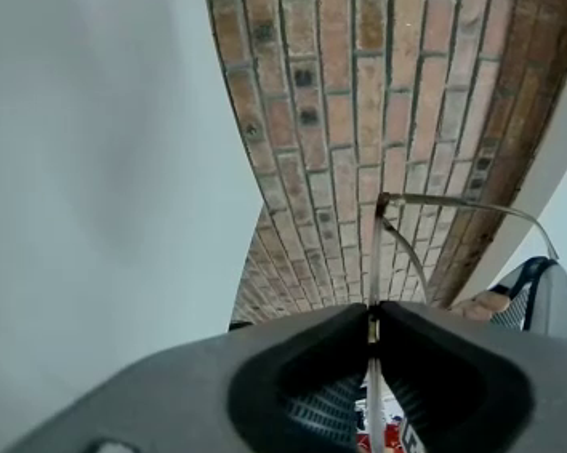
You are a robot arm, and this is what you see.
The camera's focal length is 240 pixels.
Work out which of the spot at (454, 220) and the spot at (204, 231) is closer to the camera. The spot at (204, 231)
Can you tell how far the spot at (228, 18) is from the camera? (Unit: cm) 33.6 cm
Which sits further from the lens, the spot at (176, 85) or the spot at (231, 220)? The spot at (231, 220)
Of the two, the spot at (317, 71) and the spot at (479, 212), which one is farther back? The spot at (479, 212)
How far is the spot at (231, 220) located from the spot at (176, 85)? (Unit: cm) 25.6 cm
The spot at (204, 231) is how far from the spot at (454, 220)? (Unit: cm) 66.6 cm
